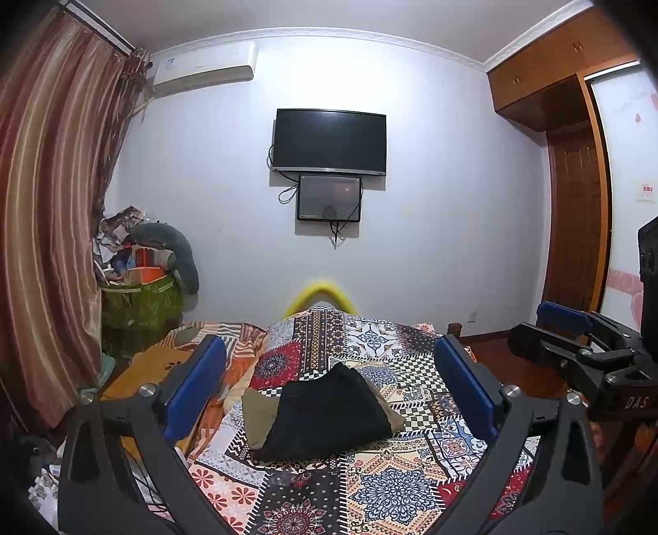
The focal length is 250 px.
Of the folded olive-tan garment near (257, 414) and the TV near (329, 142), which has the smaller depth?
the folded olive-tan garment
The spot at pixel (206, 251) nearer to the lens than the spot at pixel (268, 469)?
no
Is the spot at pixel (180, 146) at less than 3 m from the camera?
yes
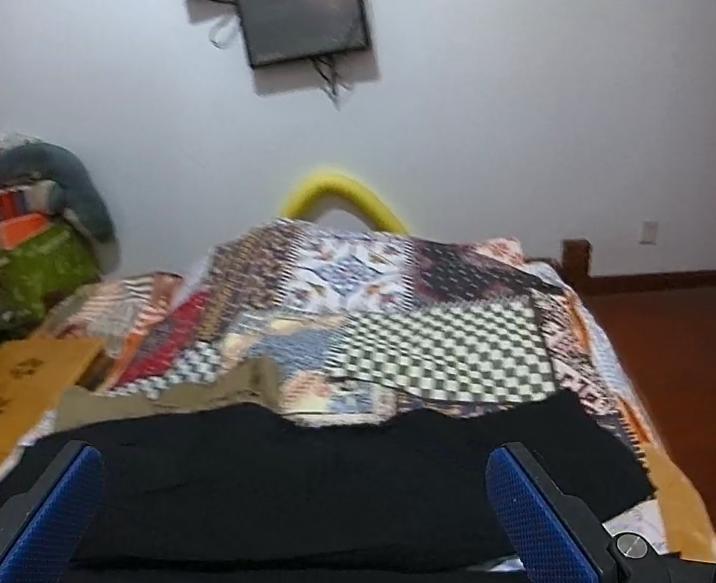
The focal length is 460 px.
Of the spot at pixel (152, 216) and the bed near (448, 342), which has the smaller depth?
the bed near (448, 342)
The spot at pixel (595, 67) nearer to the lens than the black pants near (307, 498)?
no
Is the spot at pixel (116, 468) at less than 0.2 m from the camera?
no
